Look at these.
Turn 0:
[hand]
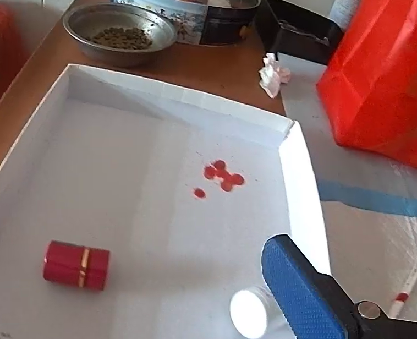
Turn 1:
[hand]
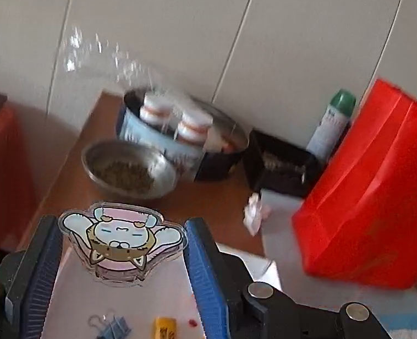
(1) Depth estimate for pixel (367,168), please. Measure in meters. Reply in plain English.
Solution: Around 0.446 meters.
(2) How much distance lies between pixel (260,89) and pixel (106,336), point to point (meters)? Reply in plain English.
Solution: 0.668 meters or so.
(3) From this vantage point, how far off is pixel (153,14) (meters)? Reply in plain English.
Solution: Close to 0.690 meters.
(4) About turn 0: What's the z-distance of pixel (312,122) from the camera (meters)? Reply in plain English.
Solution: Close to 0.445 meters.
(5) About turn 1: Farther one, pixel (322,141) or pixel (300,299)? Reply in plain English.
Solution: That would be pixel (322,141).
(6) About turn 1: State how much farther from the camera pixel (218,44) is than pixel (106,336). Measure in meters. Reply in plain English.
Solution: Around 0.455 meters deeper.
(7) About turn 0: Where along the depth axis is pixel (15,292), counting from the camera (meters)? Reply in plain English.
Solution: The depth is 0.191 meters.
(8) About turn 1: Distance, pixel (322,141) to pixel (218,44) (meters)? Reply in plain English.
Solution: Straight line: 0.348 meters.
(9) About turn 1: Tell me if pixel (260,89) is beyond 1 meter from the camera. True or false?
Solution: False
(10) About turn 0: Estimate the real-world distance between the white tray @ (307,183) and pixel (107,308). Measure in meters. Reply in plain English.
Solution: Close to 0.203 meters.
